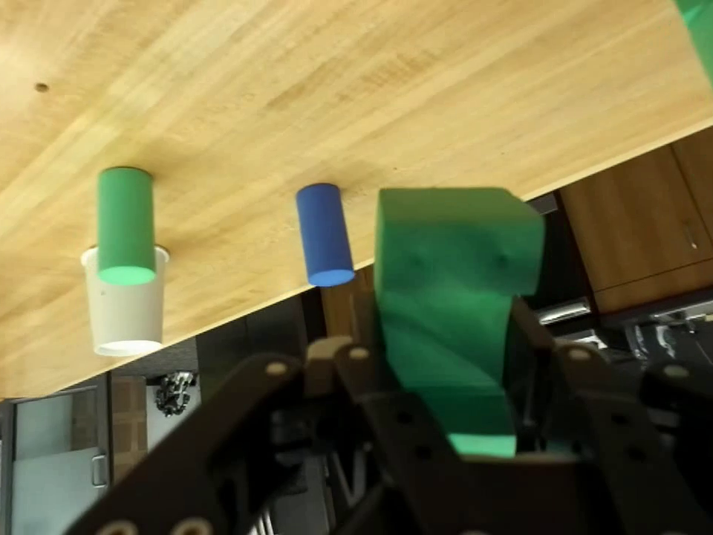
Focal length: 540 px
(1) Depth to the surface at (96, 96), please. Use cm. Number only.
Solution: 29.8
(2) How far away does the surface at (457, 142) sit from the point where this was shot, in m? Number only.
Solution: 0.409
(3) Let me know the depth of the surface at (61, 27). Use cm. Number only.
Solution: 25.1
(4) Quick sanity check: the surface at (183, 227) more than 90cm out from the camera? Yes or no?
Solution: No
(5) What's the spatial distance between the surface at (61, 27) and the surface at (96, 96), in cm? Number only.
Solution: 5.0
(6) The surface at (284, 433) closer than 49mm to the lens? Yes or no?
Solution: No
